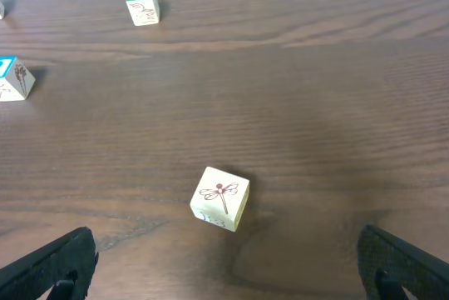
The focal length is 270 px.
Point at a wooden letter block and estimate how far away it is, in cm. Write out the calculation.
Position in the image: (5, 78)
Edge pixels: (4, 57), (4, 100)
Span in pixels = 100 − 57 = 43 px
True span ≈ 4.2 cm
Distance = focal length × true span / span in pixels = 270 × 4.2 / 43 = 26.4 cm
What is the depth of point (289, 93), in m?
0.252
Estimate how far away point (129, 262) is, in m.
0.183
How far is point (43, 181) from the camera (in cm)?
22.0
